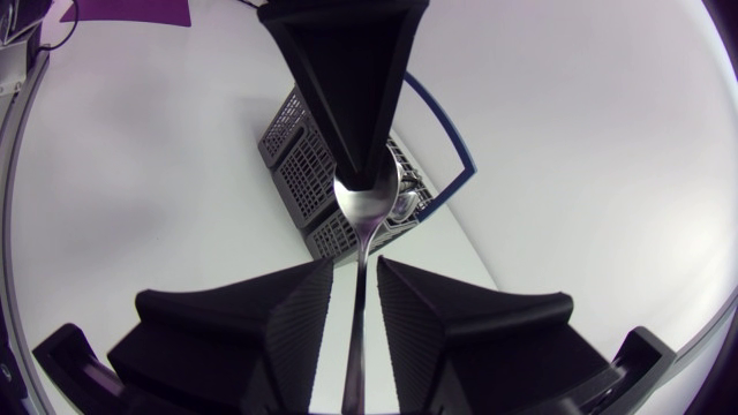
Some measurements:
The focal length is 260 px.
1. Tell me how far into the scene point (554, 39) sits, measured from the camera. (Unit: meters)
The depth is 0.478 m.
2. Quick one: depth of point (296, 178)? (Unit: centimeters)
About 31.7 cm.
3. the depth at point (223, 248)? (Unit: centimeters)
That's 24.6 cm.
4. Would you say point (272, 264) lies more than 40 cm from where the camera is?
No
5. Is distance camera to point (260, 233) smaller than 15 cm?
No
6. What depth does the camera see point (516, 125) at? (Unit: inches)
The depth is 23.7 in.
